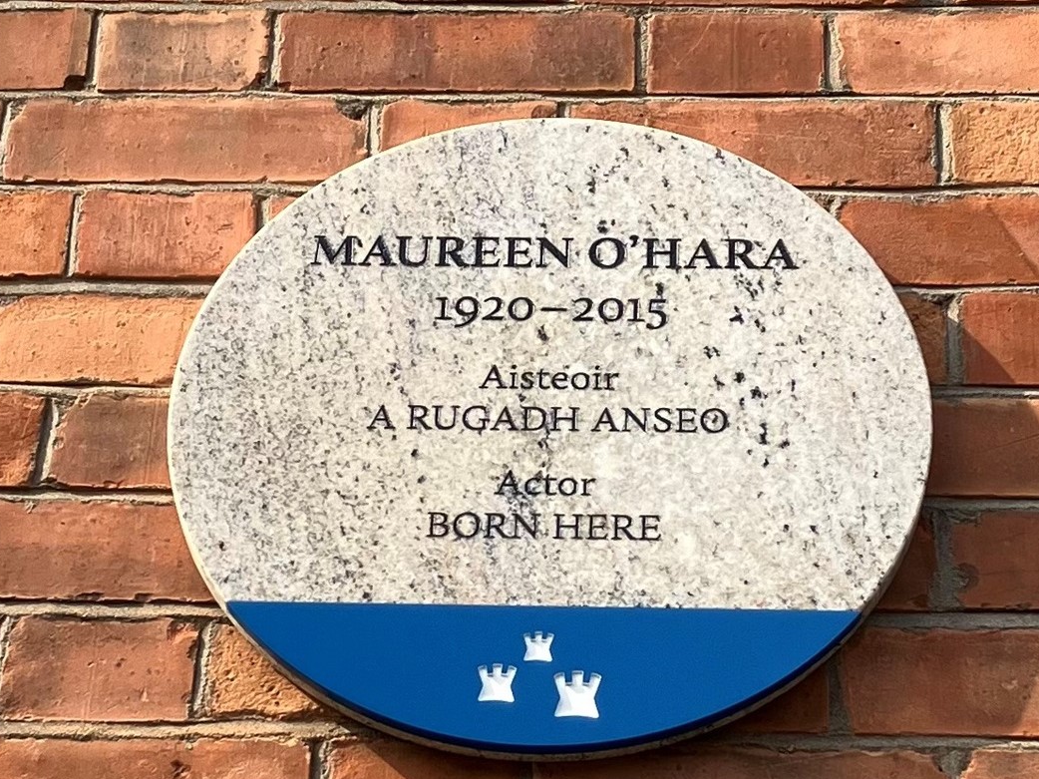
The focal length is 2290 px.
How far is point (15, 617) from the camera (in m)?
1.356
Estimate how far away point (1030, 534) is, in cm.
136.3
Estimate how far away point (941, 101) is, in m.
1.480
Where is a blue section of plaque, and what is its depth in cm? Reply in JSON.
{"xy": [605, 643], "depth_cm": 129.6}
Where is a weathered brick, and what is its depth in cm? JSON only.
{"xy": [180, 141], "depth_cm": 148.0}
